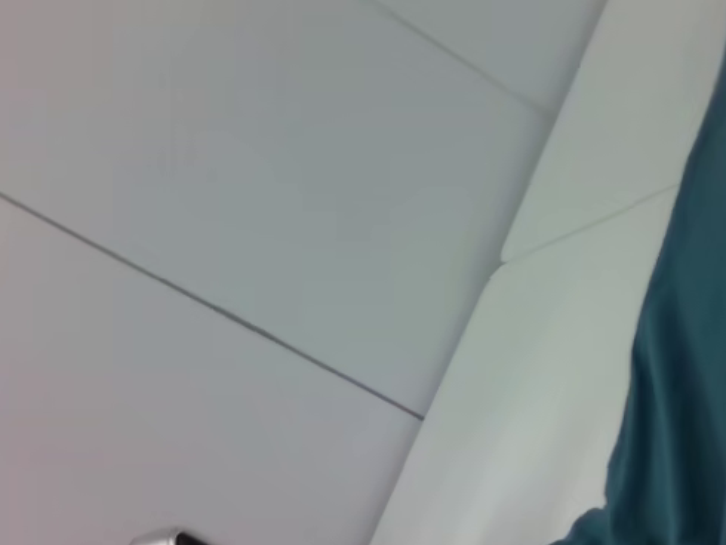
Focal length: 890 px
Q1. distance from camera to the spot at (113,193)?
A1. 34.8 in.

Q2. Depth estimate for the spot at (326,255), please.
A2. 36.7 in.

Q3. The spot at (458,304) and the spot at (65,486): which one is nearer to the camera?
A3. The spot at (65,486).

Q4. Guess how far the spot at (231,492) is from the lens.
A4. 34.1 in.

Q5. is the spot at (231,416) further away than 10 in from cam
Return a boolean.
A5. True

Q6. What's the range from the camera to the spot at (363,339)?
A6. 36.6 in.

